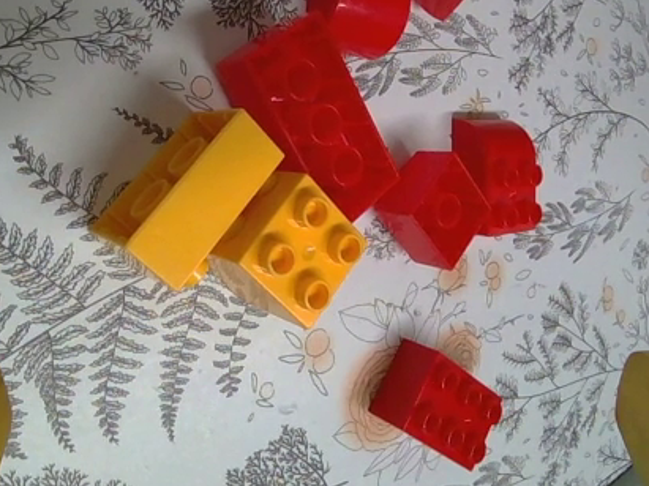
In the picture, if the orange-yellow plastic brick located at (x=198, y=182) slid a little to the left, would the sideways gap between the orange-yellow plastic brick located at (x=198, y=182) and the red neighbour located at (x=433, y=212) widen?
Answer: yes
To slide the orange-yellow plastic brick located at (x=198, y=182) away from the red lego located at (x=430, y=398), which way do I push it, right or left, from the camera's view?
Answer: left
If you guide a person sharing the camera's view toward the red neighbour by clock directions, with 12 straight ahead, is it closer to 9 o'clock or 3 o'clock?
Answer: 3 o'clock
